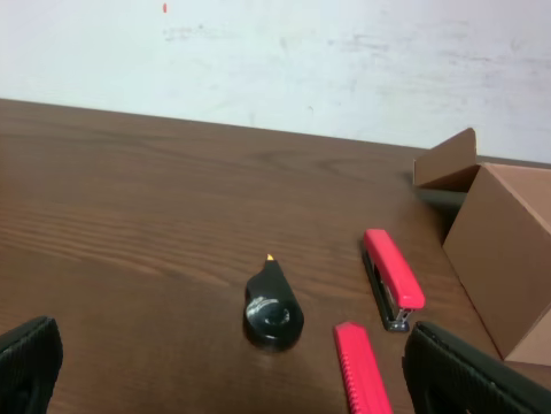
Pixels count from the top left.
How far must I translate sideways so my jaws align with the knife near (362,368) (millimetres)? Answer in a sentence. Lining my fingers up with the knife near (362,368) takes a sideways move of 90 mm right.
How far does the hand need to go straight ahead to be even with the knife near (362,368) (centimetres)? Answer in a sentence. Looking down the gripper's axis, the fingertips are behind the knife near (362,368) by 10.8 cm.
